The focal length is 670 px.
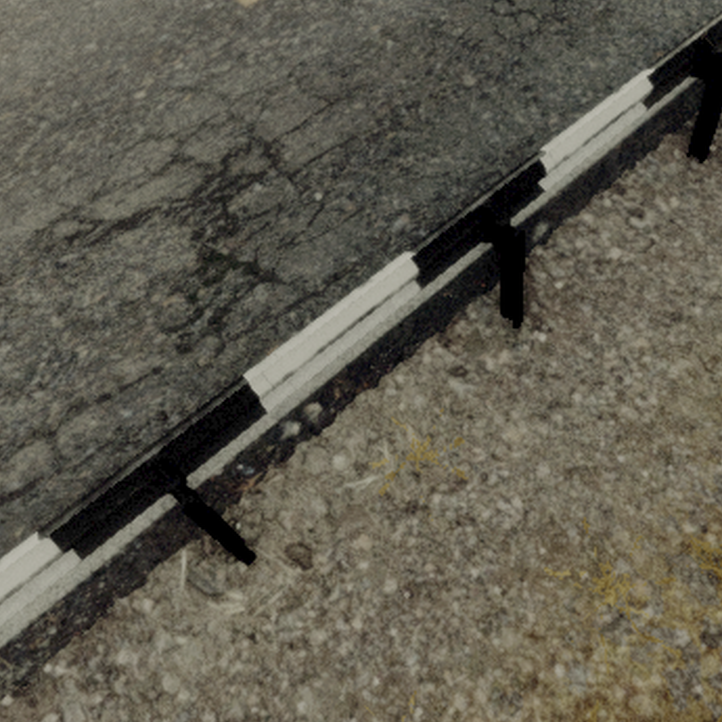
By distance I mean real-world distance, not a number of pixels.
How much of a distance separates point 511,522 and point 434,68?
12.0 feet

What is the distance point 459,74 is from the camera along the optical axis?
17.0ft

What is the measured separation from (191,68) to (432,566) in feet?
15.0

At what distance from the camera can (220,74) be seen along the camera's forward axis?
221 inches

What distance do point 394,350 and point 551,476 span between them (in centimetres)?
118

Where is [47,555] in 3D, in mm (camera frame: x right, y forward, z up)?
(-1269, 3057, -777)

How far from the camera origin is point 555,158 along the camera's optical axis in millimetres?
3694

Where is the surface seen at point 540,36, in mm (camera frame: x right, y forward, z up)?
(1530, 5267, 2757)

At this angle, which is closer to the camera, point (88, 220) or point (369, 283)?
point (369, 283)

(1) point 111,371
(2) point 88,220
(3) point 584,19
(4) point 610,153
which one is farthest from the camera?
(3) point 584,19

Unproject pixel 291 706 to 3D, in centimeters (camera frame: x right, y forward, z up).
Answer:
(-29, 337, -157)

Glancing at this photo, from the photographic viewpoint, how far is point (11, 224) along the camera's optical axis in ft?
16.5

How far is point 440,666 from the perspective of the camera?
3.32 m

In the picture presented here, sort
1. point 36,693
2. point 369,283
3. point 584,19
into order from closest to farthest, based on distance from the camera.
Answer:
point 369,283
point 36,693
point 584,19

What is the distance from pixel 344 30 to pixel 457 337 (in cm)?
326

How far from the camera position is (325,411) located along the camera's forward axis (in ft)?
13.2

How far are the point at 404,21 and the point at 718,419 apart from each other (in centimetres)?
421

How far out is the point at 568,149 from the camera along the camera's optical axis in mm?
3716

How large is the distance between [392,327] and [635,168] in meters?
2.21

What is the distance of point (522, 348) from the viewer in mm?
4066

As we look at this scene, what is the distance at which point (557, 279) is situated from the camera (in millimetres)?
4257

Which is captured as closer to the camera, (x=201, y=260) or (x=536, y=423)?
(x=536, y=423)

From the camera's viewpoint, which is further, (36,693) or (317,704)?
(36,693)
